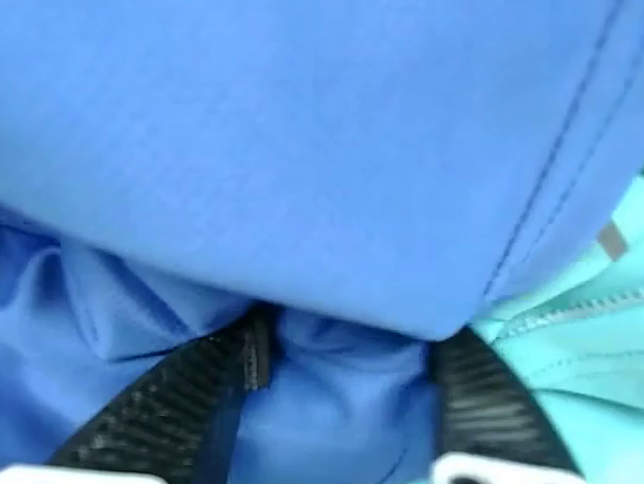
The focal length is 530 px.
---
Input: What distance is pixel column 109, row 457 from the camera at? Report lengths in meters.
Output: 0.081
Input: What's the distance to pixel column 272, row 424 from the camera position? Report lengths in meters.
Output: 0.118
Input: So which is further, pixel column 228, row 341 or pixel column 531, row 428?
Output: pixel column 228, row 341
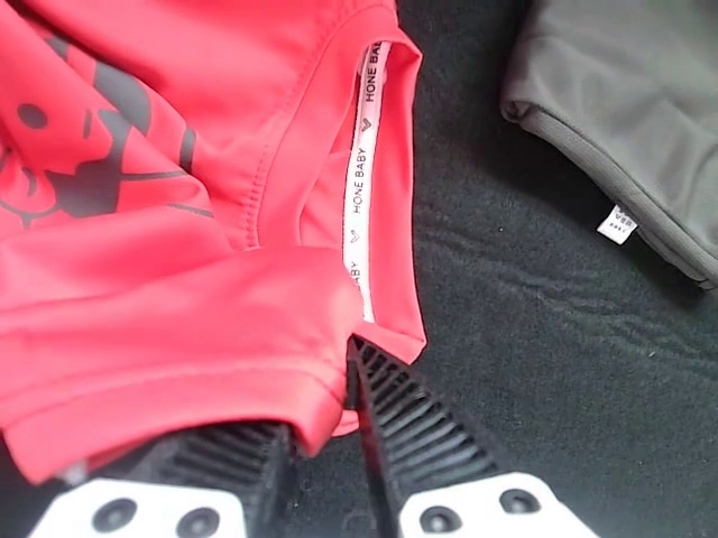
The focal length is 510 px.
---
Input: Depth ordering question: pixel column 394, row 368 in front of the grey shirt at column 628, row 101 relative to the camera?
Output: Yes
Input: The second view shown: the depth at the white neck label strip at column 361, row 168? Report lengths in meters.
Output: 0.195
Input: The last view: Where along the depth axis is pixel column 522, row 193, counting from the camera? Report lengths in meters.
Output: 0.231
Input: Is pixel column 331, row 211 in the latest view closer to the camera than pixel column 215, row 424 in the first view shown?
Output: No
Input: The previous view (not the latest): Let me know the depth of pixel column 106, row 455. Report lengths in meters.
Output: 0.081
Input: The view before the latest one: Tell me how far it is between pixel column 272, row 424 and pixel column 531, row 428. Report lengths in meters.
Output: 0.055
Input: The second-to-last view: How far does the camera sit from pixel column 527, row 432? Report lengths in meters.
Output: 0.087
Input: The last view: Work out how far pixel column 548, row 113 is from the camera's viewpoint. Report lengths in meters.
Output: 0.199
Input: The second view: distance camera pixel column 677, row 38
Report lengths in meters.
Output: 0.227
